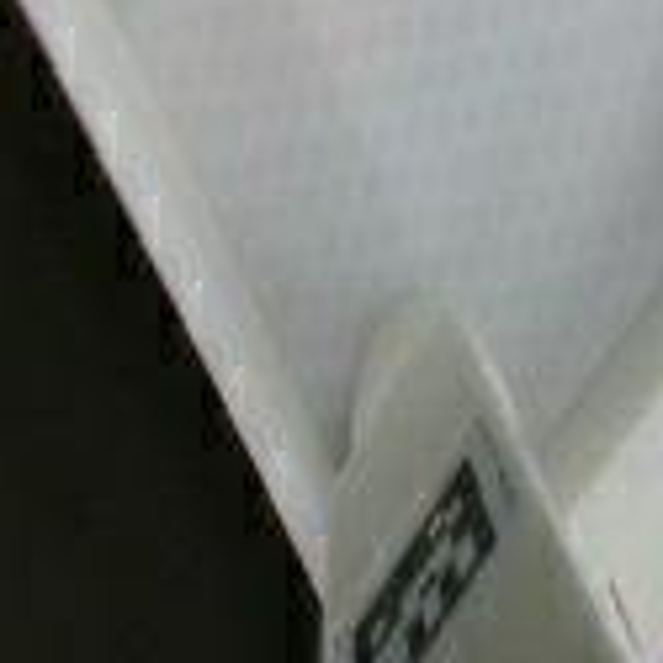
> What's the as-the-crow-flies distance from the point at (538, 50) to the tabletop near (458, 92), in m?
0.018 m
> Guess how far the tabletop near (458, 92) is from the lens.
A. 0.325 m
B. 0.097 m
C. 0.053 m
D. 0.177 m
D
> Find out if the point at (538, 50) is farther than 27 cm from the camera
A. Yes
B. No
B
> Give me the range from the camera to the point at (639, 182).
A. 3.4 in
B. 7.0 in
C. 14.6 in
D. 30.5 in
B
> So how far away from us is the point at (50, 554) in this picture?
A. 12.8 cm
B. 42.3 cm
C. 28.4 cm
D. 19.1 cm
D
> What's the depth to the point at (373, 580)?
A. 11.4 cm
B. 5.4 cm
A
